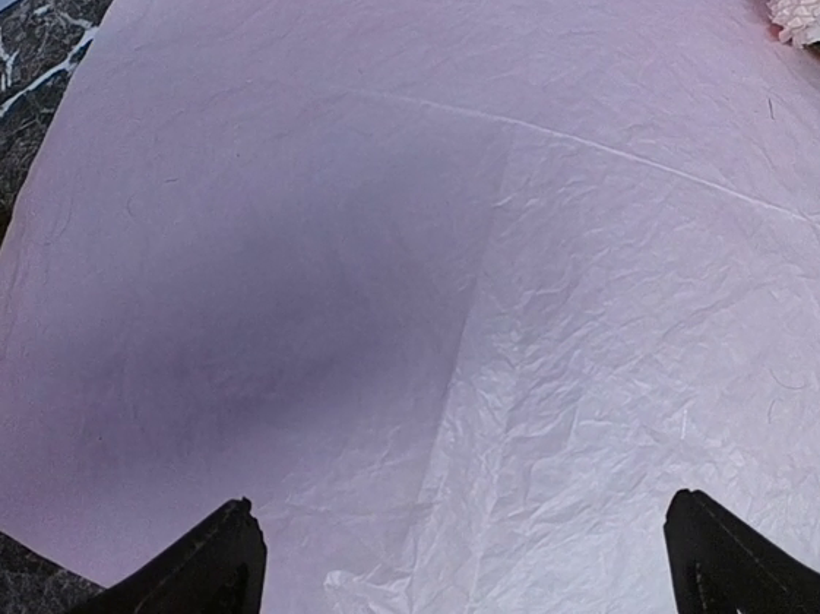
Question: vertical offset of the lilac paper at (446,234) from the tool axis in the end effector's frame?
Answer: up: 7 millimeters

Question: Find the left/right offset of the lilac paper at (446,234) relative to the tips of the gripper.
Answer: left: 7 millimeters

Question: Distance the end effector must still advance to draw even with the lilac paper at (446,234)?
Answer: approx. 152 millimeters

